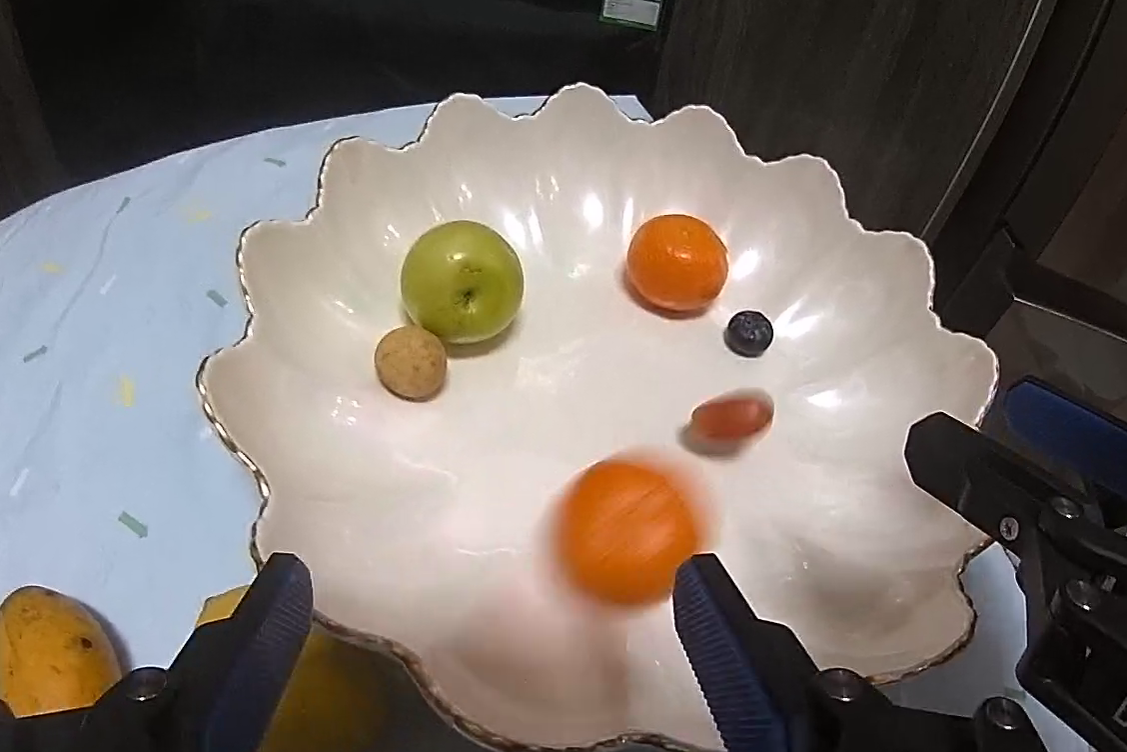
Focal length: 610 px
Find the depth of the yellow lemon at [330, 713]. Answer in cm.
13.7cm
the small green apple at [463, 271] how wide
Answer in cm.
4.6cm
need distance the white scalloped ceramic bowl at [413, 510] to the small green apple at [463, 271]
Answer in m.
0.088m
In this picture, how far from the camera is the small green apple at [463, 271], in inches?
8.7in
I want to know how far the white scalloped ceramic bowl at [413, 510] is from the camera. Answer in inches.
8.0in
